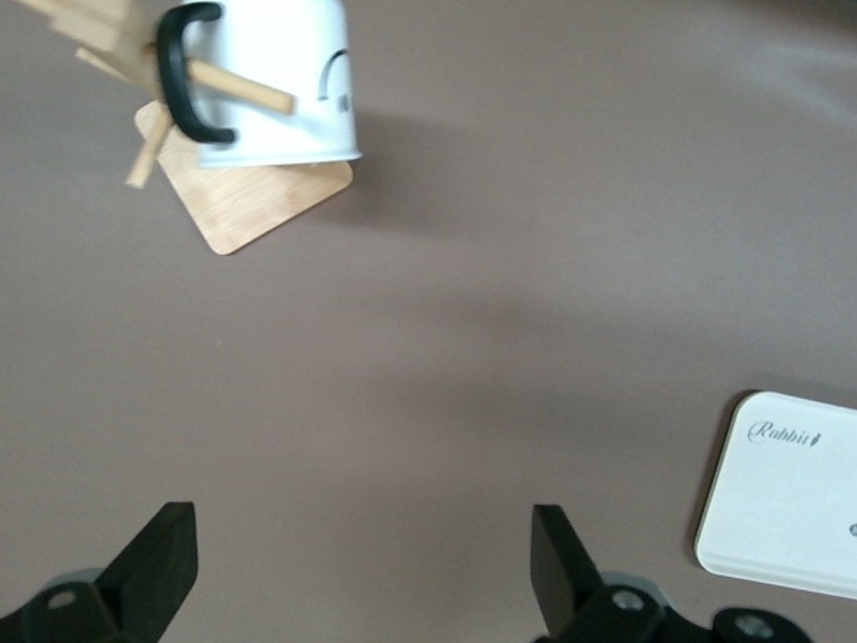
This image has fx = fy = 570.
the cup up/down from approach axis (gripper frame): Up: 18.8 cm
shift to point the gripper at the black handle: Left: 9.1 cm and up: 16.8 cm
left or right from the jaws to the cup: Left
remaining stroke from the gripper tips to the black handle: 9.9 cm
forward distance from the fingertips along the gripper's axis to the cup: 11.8 cm
